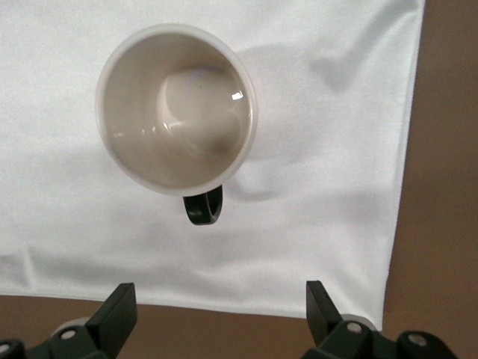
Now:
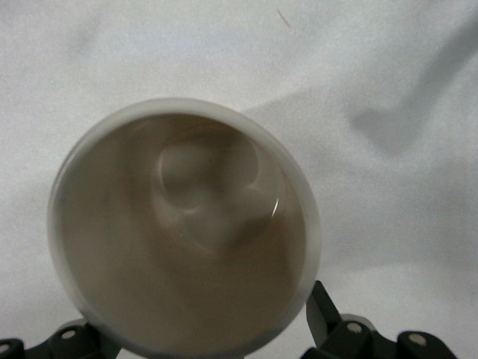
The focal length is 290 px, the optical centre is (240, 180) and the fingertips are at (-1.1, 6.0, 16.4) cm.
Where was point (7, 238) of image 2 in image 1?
[44, 126]
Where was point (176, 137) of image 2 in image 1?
[178, 67]
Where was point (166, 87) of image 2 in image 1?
[177, 21]
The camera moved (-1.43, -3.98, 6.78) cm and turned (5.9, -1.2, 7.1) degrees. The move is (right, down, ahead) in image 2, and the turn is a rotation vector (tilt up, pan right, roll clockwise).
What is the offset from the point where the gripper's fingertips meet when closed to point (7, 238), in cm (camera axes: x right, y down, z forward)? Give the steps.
Match in image 1: (44, 126)
Lens distortion: small
With the camera's turn undone = (44, 126) rotated by (-5.9, 1.2, -7.1) degrees = (51, 180)
Disparity in y = 180 − 238 = -58 px
Pixels from centre = 180 − 180 = 0 px
Depth = (focal length × move down − pixels from centre × move ahead) ÷ disparity = (290 × (-3.98) − 0 × 6.78) ÷ (-58) = (-1154.2 − 0) ÷ (-58) = -1154.2 ÷ (-58) = 19.9 cm
Right of the camera ≈ -16.2 cm
Down from the camera ≈ 4.0 cm
Offset = (right, down, depth) − fingertips = (-16.2, 4.0, 19.9) − (-1.1, 6.0, 16.4) = (-15.1, -2.0, 3.5) cm
Would closing now pinch that exact spot? no
